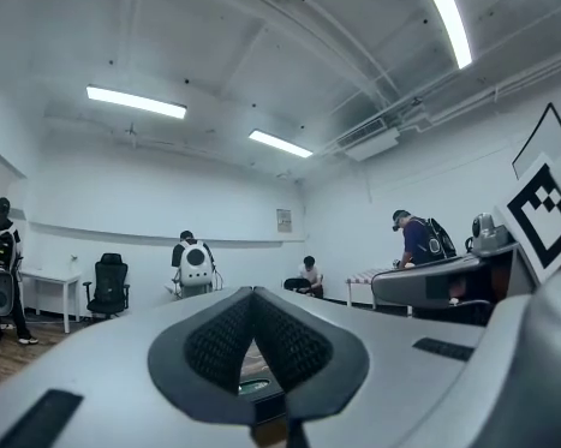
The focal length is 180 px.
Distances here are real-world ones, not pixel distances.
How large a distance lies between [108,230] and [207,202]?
5.942 feet

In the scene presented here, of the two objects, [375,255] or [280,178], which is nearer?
[375,255]

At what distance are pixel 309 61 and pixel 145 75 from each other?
2.20 metres

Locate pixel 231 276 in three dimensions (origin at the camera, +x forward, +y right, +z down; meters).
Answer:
(3.434, -0.929, 1.047)

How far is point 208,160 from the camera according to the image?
11.028ft

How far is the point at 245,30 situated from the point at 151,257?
352.1cm

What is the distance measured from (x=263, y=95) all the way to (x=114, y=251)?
11.255ft

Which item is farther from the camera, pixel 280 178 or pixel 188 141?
pixel 280 178

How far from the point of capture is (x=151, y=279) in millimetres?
2543

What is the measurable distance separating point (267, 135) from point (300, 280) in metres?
2.35

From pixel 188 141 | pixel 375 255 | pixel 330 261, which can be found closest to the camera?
pixel 188 141

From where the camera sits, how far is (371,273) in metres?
3.02

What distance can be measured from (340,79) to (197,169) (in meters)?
2.94

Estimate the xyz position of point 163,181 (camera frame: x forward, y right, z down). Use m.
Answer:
(2.775, -2.074, -0.717)

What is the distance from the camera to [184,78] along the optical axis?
1.74 meters

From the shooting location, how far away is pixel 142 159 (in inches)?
99.58

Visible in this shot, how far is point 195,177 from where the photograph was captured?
3.16m

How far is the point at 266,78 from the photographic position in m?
2.02

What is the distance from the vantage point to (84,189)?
187.9 cm

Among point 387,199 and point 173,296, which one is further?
point 387,199

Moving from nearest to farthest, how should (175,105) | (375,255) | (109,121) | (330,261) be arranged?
(175,105) < (109,121) < (375,255) < (330,261)

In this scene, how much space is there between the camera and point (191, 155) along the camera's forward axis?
3.14 metres

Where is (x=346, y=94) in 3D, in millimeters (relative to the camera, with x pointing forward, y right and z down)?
(2403, 1115, -1983)
